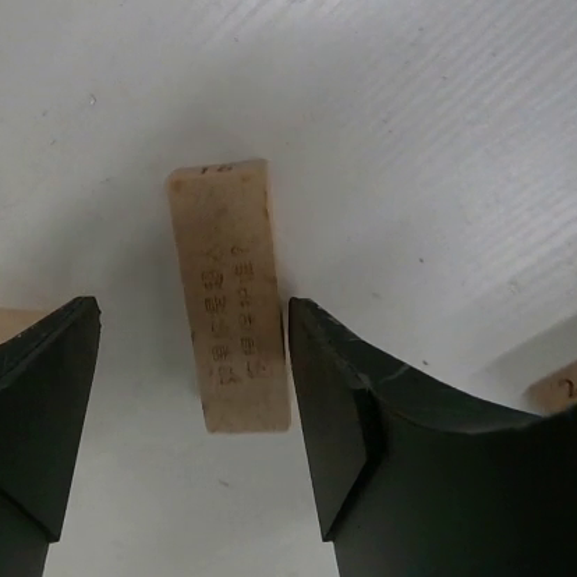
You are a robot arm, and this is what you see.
### Tell me whether the jaws would still fall short of the wood block at (220, 206) once pushed 0.02 metres along their axis.
no

### With a tolerance of 0.019 metres, is the gripper pointed at the wood block at (220, 206)?
no

